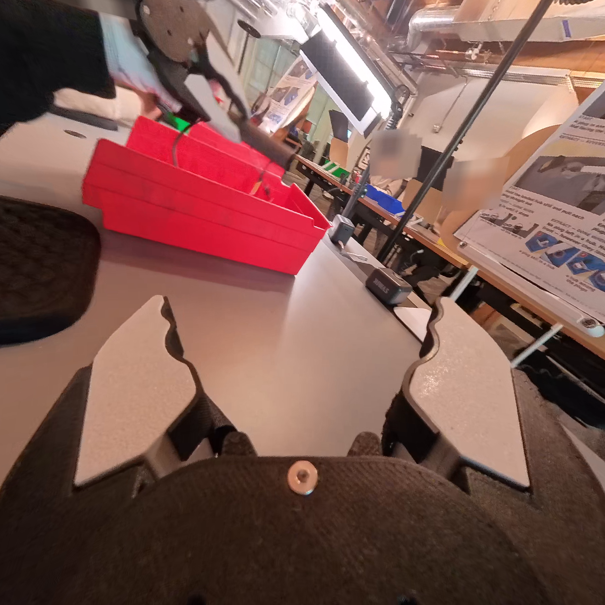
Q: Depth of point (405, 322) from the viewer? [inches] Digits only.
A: 18.5
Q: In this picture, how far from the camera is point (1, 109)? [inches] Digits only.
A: 9.8
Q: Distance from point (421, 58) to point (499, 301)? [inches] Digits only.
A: 190.6
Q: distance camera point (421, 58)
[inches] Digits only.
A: 162.4
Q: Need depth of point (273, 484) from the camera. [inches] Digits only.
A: 1.9
